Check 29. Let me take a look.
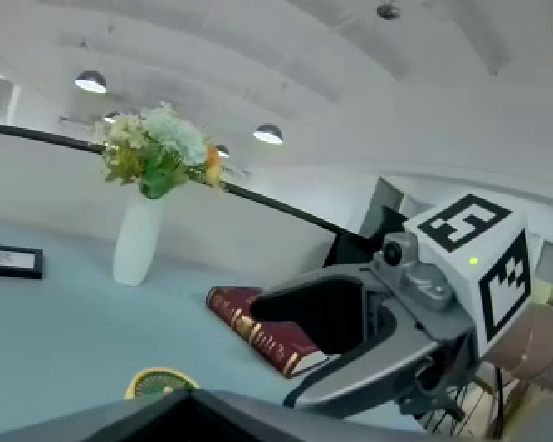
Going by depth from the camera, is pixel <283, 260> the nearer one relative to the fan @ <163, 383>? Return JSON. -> {"value": false}
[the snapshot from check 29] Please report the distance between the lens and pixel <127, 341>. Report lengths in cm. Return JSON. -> {"value_cm": 25.2}
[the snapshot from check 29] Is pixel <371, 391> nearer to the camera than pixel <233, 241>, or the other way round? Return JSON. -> {"value": "pixel <371, 391>"}
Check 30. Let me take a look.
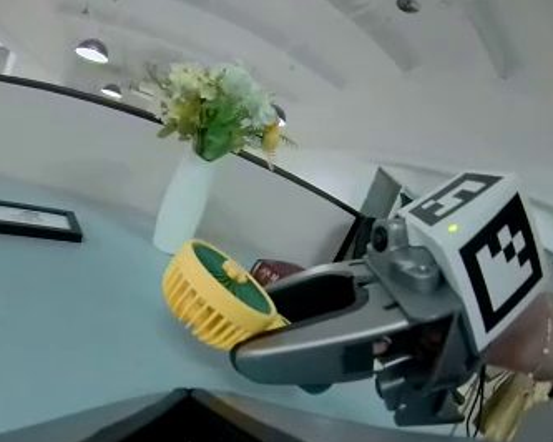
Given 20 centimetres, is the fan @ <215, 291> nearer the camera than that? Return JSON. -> {"value": true}
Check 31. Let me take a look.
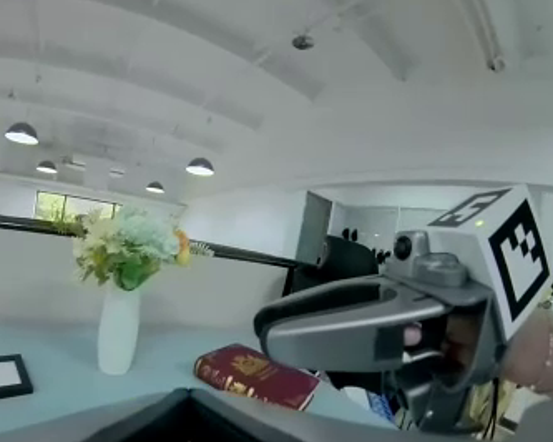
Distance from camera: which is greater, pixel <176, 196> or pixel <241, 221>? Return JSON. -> {"value": "pixel <176, 196>"}
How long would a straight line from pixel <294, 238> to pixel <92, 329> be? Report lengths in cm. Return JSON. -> {"value_cm": 415.5}
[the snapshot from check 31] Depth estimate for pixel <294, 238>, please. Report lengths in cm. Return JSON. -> {"value_cm": 455.3}
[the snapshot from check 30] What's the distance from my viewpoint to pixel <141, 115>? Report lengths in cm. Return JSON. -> {"value_cm": 55.5}
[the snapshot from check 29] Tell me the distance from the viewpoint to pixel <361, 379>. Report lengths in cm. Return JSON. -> {"value_cm": 11.9}
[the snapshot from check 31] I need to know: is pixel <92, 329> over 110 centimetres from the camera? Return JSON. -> {"value": false}
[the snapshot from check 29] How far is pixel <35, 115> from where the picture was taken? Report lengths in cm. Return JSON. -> {"value_cm": 342.5}
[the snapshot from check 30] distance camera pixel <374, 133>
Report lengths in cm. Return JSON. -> {"value_cm": 412.8}
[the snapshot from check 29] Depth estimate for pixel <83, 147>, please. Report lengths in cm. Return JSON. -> {"value_cm": 52.3}
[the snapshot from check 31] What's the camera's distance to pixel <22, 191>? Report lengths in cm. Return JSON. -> {"value_cm": 395.7}
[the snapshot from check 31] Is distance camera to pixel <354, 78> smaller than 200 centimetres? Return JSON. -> {"value": false}
